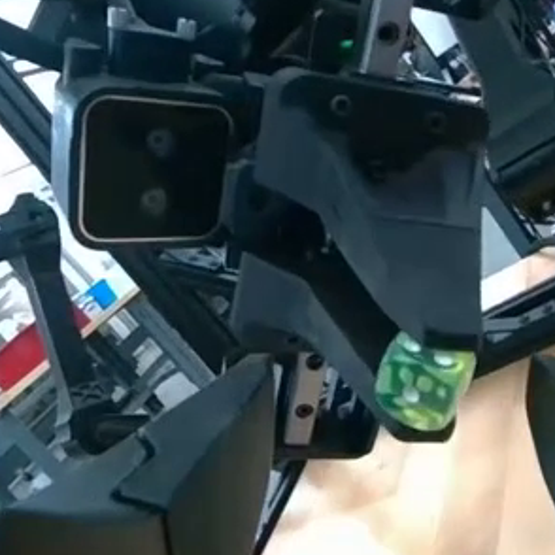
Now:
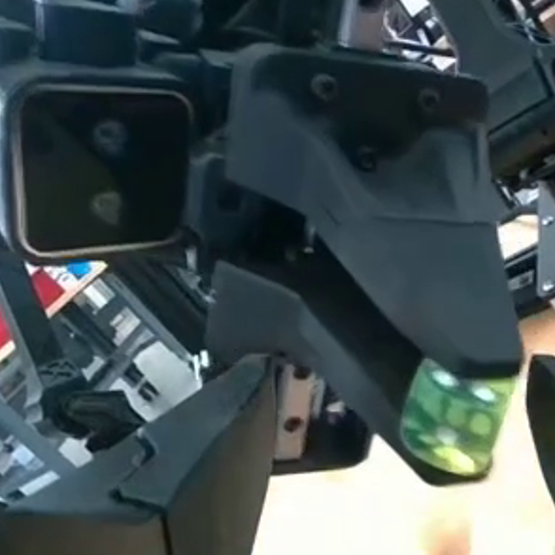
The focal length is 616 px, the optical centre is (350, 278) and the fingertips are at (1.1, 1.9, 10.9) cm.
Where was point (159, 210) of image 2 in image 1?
[198, 207]
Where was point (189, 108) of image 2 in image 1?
[230, 121]
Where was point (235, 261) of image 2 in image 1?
[258, 254]
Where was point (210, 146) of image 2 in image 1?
[245, 154]
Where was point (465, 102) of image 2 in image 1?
[467, 125]
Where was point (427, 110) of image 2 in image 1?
[433, 131]
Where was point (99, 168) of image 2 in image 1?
[149, 169]
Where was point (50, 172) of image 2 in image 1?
[108, 170]
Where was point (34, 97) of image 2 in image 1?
[100, 105]
